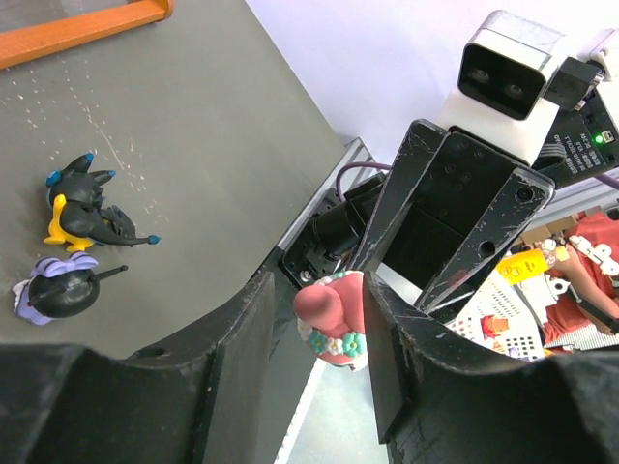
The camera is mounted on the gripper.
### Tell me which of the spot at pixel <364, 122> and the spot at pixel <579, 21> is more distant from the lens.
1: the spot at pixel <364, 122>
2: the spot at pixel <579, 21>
1

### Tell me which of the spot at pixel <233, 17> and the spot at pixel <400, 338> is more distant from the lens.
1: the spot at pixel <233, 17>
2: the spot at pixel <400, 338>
1

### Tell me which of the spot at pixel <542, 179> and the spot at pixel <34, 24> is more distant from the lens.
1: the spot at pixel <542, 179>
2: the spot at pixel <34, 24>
2

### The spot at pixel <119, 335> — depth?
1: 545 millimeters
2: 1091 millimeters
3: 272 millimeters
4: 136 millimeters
3

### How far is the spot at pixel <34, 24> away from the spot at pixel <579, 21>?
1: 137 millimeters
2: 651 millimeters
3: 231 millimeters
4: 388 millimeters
2

